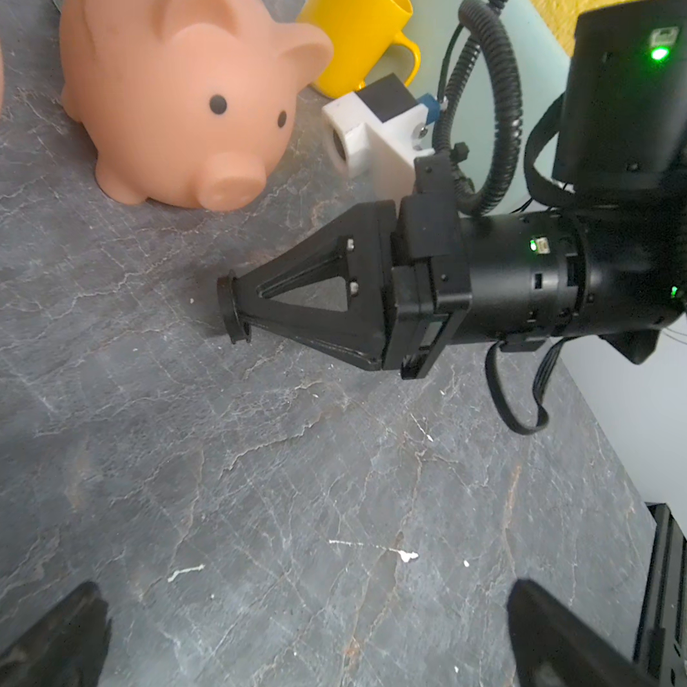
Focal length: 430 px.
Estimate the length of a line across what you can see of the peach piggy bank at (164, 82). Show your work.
Physical span: about 11.3 cm
Endpoints: (66, 82), (309, 82)
Span in pixels = 309 - 66 = 243 px
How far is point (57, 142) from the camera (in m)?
0.224
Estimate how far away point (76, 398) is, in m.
0.177
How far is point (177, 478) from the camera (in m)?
0.189
